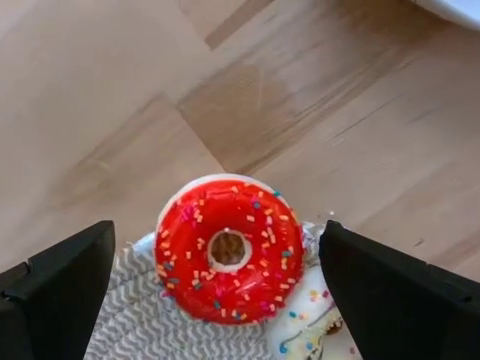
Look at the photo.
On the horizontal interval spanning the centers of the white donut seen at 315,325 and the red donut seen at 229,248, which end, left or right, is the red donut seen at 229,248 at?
left
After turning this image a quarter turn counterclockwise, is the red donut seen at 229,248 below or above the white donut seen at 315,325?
below
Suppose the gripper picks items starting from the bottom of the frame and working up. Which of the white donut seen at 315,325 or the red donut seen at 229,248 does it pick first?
the white donut
